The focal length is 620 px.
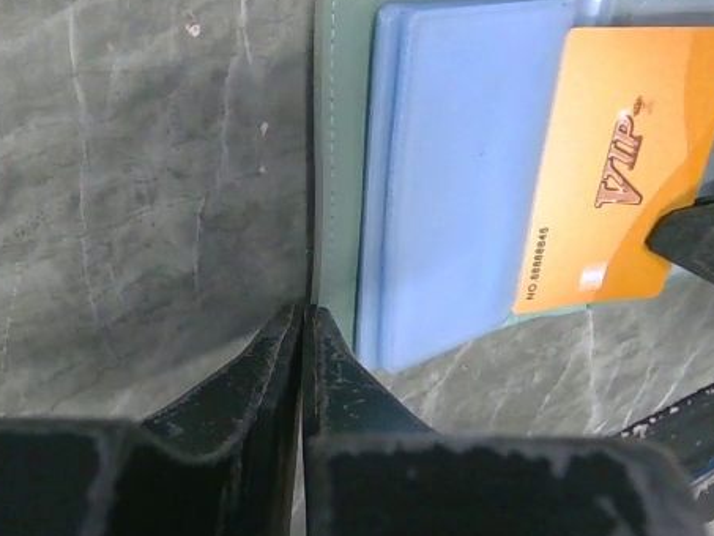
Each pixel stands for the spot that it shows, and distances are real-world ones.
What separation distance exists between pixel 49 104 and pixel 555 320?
170 millimetres

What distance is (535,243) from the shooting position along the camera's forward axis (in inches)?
7.00

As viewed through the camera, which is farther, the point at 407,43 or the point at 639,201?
the point at 639,201

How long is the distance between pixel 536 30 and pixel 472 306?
0.074 metres

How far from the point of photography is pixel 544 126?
0.158 metres

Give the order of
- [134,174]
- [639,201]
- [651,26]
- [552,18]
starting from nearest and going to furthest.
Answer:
[134,174] → [552,18] → [651,26] → [639,201]

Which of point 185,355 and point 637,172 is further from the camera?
point 637,172

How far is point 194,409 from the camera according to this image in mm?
86

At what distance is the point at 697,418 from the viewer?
0.306 metres

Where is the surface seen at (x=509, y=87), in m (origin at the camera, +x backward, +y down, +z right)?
(-0.145, -0.042, 0.036)

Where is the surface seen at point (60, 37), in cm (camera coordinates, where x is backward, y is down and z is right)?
(-10.6, -4.1, -5.3)

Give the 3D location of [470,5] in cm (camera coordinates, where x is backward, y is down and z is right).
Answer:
(-13.0, -5.6, 2.4)

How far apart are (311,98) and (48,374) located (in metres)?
0.083

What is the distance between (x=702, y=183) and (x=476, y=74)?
102 millimetres

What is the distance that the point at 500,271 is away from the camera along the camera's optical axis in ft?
0.574

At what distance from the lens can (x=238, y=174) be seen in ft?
0.440

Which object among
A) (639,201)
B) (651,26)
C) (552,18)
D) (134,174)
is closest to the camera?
(134,174)

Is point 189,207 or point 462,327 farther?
point 462,327

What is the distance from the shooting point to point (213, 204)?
134 mm

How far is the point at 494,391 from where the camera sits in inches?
8.51

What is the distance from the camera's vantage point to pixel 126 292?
13.3cm

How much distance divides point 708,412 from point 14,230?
12.44 inches
